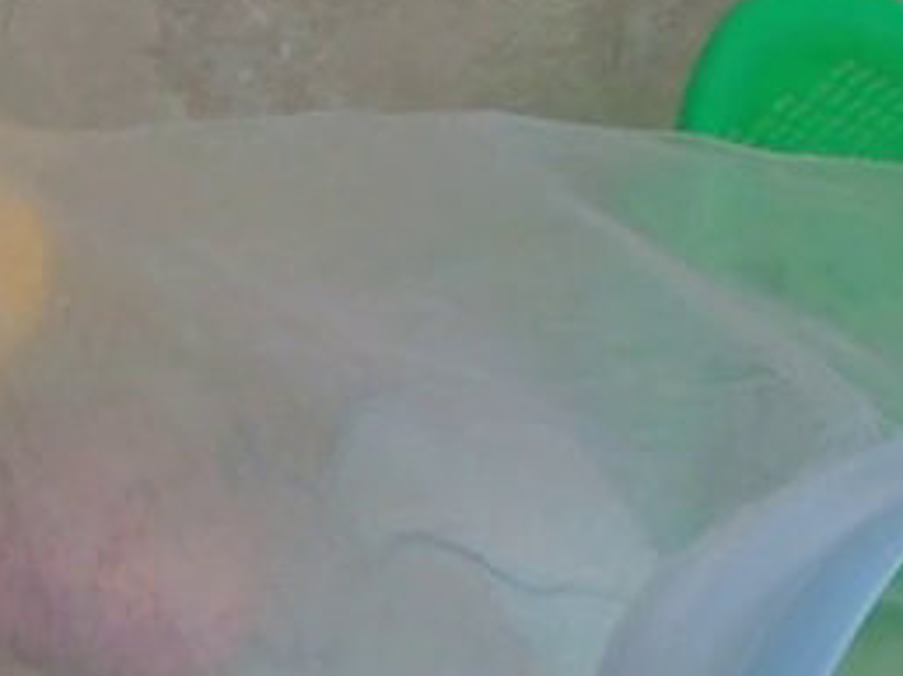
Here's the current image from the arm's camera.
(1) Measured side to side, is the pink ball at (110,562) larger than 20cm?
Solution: no
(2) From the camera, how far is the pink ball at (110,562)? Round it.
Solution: about 33cm
